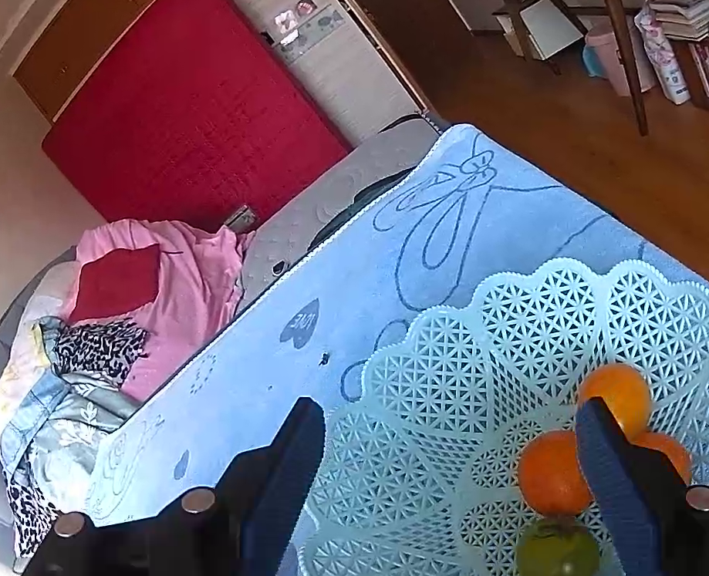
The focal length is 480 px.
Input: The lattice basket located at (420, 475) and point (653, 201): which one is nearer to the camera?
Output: lattice basket located at (420, 475)
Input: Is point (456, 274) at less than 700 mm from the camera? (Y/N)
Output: Y.
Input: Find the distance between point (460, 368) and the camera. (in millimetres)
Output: 264
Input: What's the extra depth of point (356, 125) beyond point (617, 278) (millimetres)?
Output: 3060
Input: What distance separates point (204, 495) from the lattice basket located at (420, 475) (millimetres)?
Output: 185
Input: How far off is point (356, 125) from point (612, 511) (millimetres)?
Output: 3411
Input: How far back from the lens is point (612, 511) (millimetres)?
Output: 78
